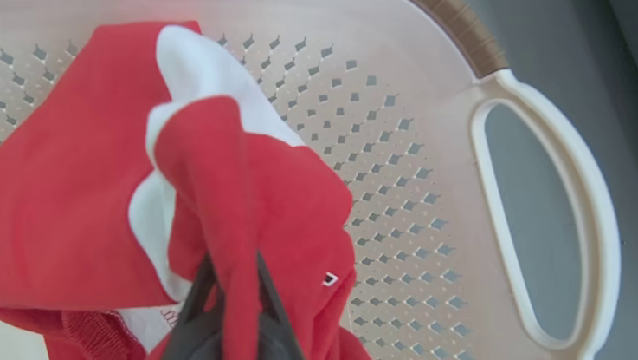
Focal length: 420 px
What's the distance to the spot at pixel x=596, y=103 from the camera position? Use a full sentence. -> The spot at pixel x=596, y=103 lies at roughly 464 millimetres from the camera.
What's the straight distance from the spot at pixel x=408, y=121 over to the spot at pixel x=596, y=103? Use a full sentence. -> The segment joining the spot at pixel x=408, y=121 and the spot at pixel x=596, y=103 has a length of 334 millimetres.
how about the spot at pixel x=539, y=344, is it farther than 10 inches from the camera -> no
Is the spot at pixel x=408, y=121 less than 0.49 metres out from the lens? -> yes
